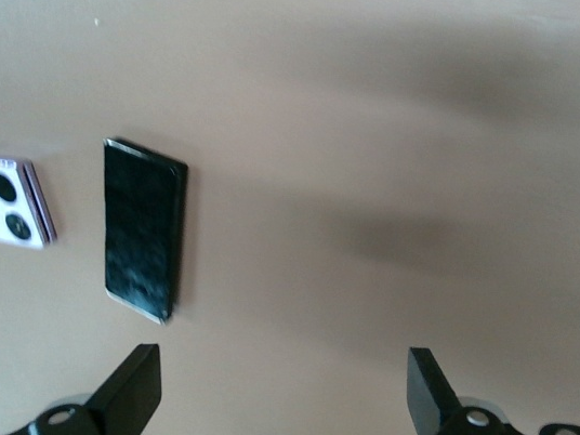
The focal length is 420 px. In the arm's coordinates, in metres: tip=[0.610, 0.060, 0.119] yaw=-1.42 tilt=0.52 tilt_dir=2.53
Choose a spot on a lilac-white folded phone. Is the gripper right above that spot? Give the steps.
Lilac-white folded phone: at (9, 202)
Where the gripper would land: (368, 209)
Error right in the image ≈ -0.336 m
Error up in the image ≈ -0.042 m
Image right, in the arm's axes = (cos(yaw), sin(yaw)) = (cos(-1.42), sin(-1.42)) = (0.150, -0.989)
Image up, in the arm's axes = (-sin(yaw), cos(yaw)) = (0.989, 0.150)
Move = error right * image right + error up * image up = -0.336 * (0.150, -0.989) + (-0.042) * (0.989, 0.150) = (-0.092, 0.326) m
Target = tip + move = (0.610, 0.060) + (-0.092, 0.326) = (0.518, 0.386) m
Length of the move = sqrt((-0.092)^2 + 0.326^2) = 0.339 m
Lined up (within 0.02 m)? 0.339 >= 0.02, so no
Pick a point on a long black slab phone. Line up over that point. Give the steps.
Long black slab phone: at (143, 232)
Where the gripper would land: (368, 209)
Error right in the image ≈ -0.184 m
Error up in the image ≈ -0.047 m
Image right, in the arm's axes = (cos(yaw), sin(yaw)) = (cos(-1.42), sin(-1.42)) = (0.150, -0.989)
Image up, in the arm's axes = (-sin(yaw), cos(yaw)) = (0.989, 0.150)
Move = error right * image right + error up * image up = -0.184 * (0.150, -0.989) + (-0.047) * (0.989, 0.150) = (-0.074, 0.175) m
Target = tip + move = (0.610, 0.060) + (-0.074, 0.175) = (0.536, 0.235) m
Length of the move = sqrt((-0.074)^2 + 0.175^2) = 0.190 m
Lined up before moving (within 0.02 m)? 0.190 >= 0.02, so no
